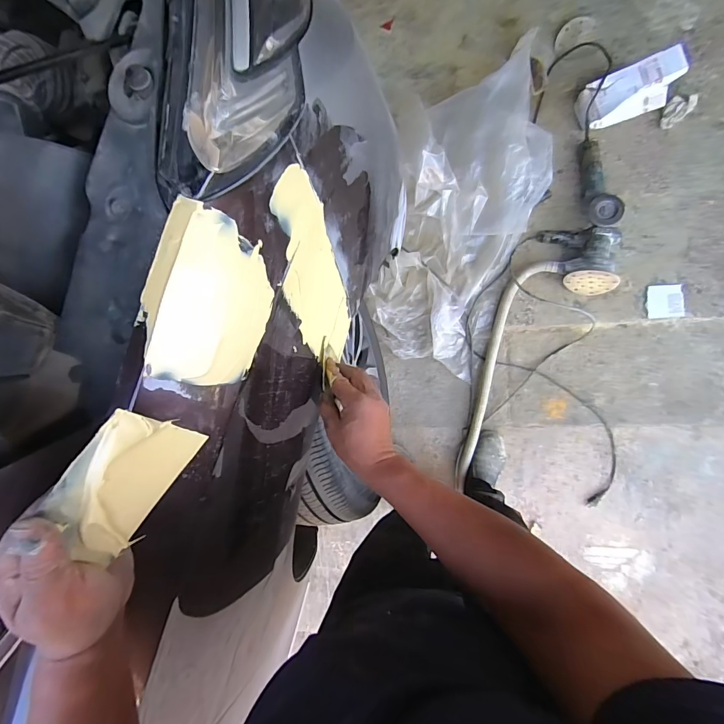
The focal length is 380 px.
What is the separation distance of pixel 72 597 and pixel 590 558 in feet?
4.986

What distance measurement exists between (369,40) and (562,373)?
148.2cm

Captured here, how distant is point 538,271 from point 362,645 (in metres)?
1.173

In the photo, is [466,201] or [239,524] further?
[466,201]

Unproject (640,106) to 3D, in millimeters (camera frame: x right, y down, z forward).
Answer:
(862, -789, 1184)

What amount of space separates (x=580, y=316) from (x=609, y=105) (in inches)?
25.87

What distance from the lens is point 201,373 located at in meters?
0.377

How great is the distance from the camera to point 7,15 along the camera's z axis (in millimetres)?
730

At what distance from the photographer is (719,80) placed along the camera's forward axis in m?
1.184

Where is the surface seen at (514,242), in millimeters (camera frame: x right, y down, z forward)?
(487, -382, 1226)

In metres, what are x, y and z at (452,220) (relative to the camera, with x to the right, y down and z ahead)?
(0.295, -0.458, 1.244)

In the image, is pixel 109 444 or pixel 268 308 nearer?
pixel 109 444

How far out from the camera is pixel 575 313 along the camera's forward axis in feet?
3.965

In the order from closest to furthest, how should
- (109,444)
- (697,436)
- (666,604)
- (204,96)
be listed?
(109,444) → (204,96) → (697,436) → (666,604)

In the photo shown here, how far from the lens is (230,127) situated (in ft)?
1.272

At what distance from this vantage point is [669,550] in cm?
121.7

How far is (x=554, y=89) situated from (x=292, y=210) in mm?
1312

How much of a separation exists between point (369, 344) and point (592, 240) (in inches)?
29.18

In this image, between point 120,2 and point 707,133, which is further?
point 707,133

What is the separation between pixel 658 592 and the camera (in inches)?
49.60

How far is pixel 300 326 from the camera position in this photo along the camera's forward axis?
19.82 inches

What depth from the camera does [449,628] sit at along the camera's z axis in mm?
352

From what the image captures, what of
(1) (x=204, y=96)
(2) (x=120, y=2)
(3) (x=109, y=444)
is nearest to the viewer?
(3) (x=109, y=444)
